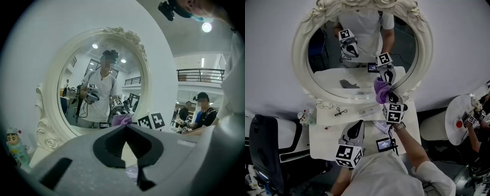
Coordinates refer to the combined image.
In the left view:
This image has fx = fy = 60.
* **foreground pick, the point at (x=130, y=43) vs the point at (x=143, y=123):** point at (x=143, y=123)
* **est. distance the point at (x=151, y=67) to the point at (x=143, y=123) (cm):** 39.4
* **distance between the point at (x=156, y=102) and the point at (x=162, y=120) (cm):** 34.2
